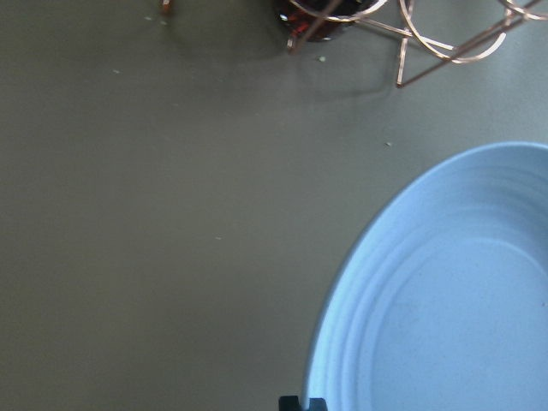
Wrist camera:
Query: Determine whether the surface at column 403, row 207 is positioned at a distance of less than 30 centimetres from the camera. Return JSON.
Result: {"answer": true}
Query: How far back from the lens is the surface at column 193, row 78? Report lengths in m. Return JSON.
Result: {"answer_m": 0.264}
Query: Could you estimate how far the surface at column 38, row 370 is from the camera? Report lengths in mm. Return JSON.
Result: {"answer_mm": 231}
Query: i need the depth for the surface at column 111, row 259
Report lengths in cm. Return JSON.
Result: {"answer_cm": 24.6}
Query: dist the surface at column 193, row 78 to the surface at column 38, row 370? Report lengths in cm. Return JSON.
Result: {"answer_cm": 20.2}
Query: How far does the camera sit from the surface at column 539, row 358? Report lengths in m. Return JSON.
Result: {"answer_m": 0.209}
